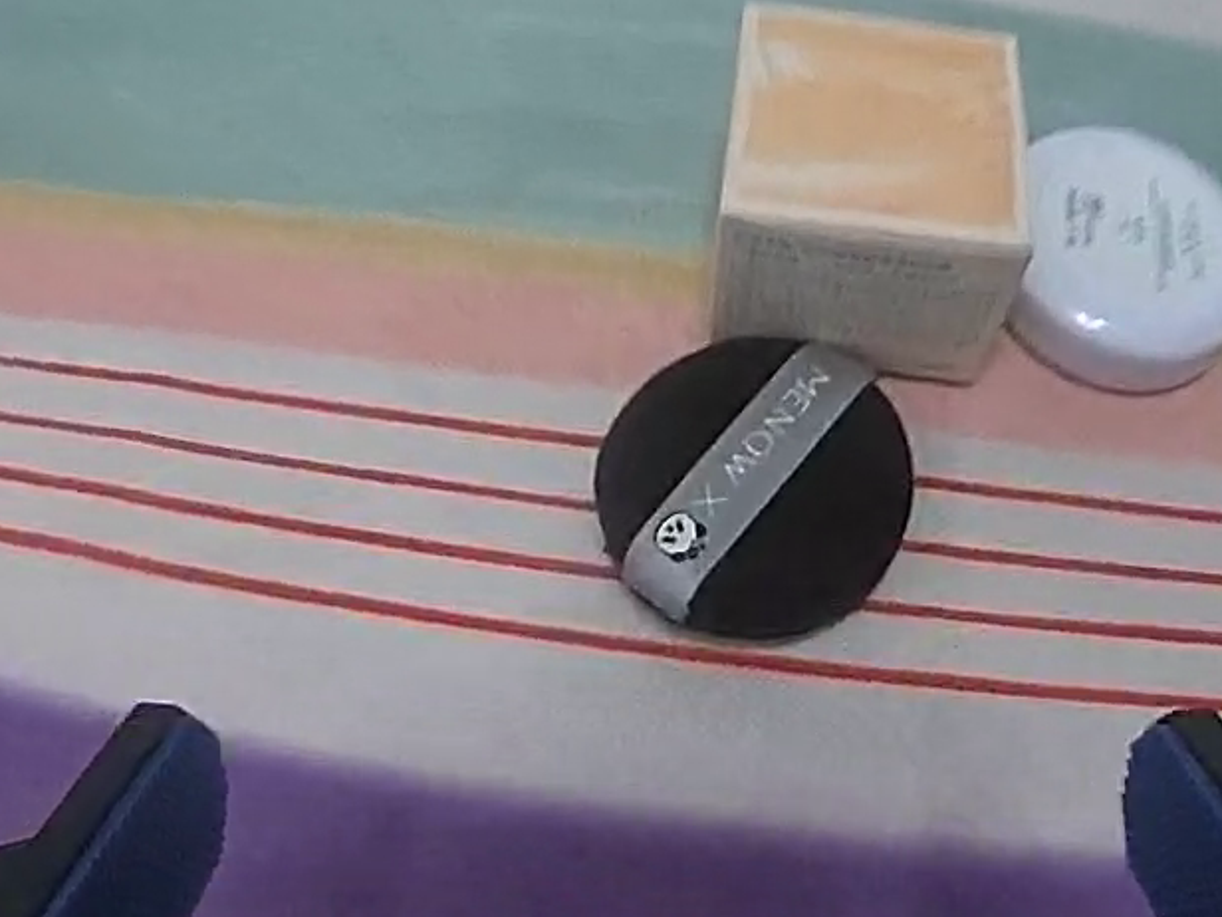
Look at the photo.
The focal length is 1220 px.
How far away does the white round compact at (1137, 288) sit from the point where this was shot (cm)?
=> 21.9 cm
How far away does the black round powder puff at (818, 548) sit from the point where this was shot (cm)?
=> 19.6 cm
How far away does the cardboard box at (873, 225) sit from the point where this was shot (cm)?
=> 19.1 cm
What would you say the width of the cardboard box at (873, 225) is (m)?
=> 0.050 m
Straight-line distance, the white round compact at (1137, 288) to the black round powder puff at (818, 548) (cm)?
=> 8.2 cm
